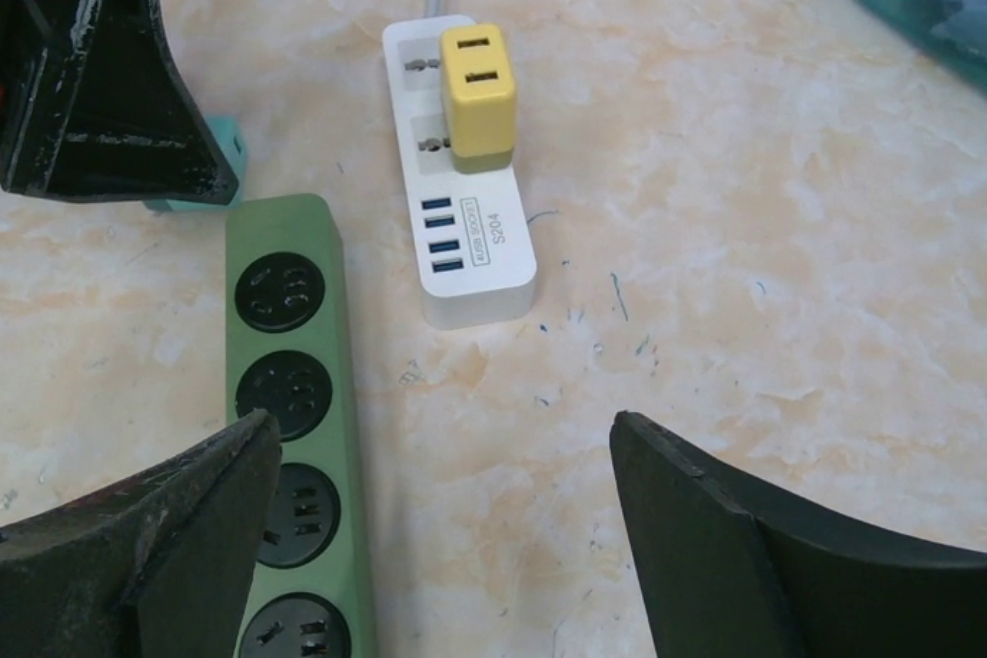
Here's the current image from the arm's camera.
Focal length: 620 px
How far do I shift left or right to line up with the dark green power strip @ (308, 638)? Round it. 5 cm left
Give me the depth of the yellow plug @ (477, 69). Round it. ~24 cm
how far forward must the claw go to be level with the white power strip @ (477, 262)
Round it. ~11 cm
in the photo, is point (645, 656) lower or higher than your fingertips lower
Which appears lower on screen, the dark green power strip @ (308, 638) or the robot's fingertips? the dark green power strip @ (308, 638)
